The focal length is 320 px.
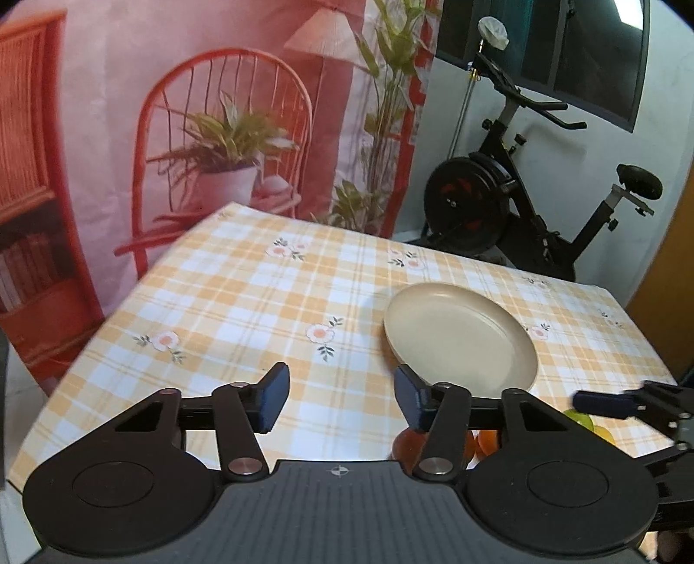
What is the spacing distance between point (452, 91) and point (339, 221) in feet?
3.629

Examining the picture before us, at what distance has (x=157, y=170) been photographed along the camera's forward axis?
0.475 meters

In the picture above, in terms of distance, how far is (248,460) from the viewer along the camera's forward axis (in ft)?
0.206

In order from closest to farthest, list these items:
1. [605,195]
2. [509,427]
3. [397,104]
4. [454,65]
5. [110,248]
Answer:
[509,427], [110,248], [397,104], [605,195], [454,65]

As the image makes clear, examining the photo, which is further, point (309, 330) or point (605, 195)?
point (605, 195)

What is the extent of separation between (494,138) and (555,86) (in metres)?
0.598

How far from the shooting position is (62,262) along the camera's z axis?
1.298ft

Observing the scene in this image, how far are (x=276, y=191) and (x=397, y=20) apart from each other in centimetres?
60.2

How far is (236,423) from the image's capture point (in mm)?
78

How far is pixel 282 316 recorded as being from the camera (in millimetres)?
366

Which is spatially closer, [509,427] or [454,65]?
[509,427]

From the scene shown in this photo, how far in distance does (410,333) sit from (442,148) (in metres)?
1.531

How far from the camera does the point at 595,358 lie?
379 millimetres

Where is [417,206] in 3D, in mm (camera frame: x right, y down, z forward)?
(424, -475, 1689)

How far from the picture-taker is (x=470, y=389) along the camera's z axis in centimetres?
31.1

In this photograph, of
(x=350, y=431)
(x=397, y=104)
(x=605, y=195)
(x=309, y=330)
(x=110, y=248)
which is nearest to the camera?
(x=350, y=431)

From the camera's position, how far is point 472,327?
0.391 m

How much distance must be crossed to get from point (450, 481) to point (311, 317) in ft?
1.062

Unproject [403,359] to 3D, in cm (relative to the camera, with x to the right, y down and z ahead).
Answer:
(6.1, 6.3, 30.7)

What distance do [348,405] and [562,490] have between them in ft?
0.820

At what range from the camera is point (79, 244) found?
41.3 cm

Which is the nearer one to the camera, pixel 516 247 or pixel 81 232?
pixel 81 232

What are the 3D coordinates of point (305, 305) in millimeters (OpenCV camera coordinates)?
(-42, 14, 388)
